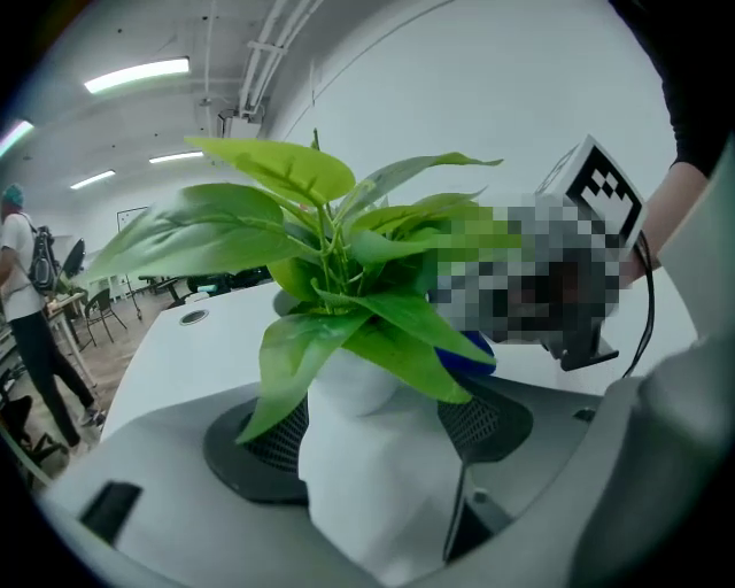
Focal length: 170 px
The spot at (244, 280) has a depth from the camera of 169.9 cm.
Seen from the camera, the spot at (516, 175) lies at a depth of 41.1 cm.
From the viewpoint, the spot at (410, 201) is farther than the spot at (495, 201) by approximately 25.7 cm.
